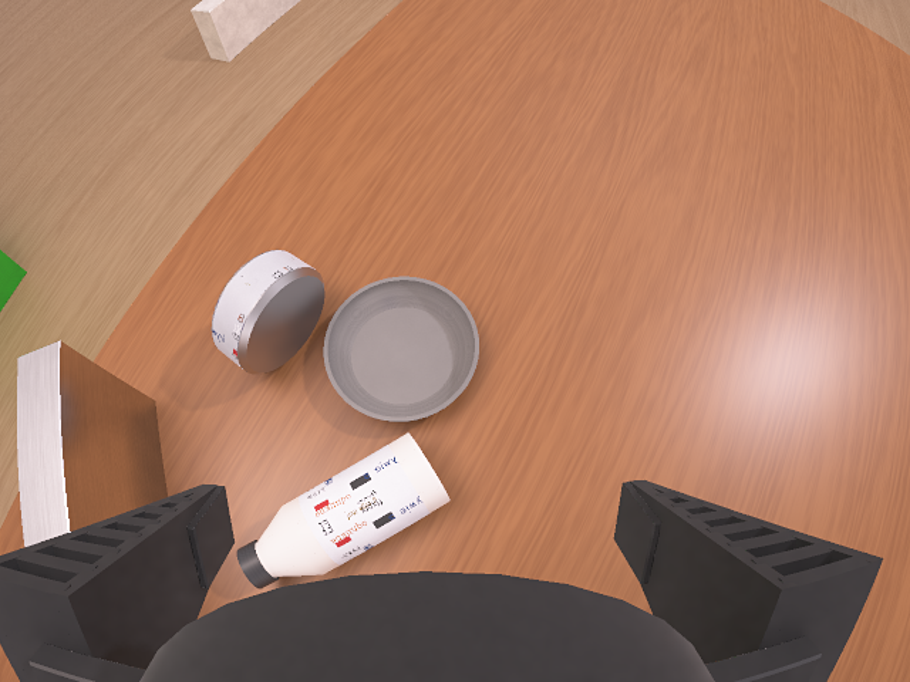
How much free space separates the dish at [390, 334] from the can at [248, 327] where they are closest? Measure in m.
0.011 m
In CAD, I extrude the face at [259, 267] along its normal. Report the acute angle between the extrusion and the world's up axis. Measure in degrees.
18 degrees
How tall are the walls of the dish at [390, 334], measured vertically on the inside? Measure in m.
0.017 m
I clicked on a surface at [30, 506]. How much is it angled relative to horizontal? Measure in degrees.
0 degrees
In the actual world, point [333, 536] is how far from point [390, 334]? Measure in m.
0.157 m
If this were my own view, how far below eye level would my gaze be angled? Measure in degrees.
67 degrees
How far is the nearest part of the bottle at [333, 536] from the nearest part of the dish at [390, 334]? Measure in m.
0.010 m
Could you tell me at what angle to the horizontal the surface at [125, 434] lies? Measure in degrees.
90 degrees
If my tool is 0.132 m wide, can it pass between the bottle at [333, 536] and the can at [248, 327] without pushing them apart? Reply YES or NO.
NO
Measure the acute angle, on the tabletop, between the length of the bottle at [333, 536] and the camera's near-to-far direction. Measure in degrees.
57 degrees
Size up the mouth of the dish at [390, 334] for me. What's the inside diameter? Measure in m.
0.103 m
